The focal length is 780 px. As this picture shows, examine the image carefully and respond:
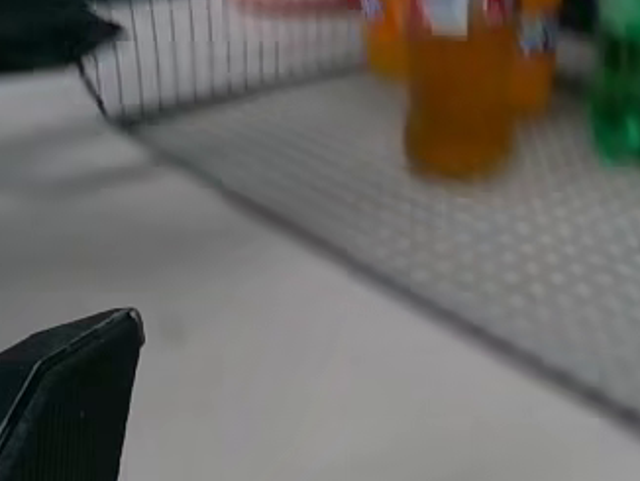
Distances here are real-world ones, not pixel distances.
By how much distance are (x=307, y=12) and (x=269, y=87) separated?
0.227 metres

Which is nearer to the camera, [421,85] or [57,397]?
[57,397]

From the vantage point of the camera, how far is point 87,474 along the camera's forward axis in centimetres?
8.2

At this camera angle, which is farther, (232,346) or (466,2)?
(466,2)

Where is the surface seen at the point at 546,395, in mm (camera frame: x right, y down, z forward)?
(70, 48, 237)

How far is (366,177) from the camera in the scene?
1.301ft

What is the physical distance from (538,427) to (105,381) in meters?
0.165

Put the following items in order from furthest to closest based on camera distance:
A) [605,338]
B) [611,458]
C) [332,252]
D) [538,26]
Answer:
[538,26], [332,252], [605,338], [611,458]

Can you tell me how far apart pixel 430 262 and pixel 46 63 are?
0.682 ft

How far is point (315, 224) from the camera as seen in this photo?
352 millimetres

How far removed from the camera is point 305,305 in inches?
11.46

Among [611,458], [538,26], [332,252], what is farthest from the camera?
[538,26]

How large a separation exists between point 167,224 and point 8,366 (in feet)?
0.933

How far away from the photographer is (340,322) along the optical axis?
279mm

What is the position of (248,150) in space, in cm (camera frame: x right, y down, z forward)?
(-4.0, -5.1, 43.7)

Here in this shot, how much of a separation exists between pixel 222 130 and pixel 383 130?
0.096m

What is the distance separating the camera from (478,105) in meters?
0.368

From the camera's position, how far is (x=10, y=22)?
0.355 m

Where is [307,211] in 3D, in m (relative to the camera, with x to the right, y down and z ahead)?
(-0.006, -0.014, 0.366)

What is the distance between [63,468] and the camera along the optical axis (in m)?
0.075

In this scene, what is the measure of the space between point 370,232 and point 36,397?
275mm

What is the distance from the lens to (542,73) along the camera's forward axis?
1.465ft

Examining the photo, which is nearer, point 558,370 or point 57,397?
point 57,397
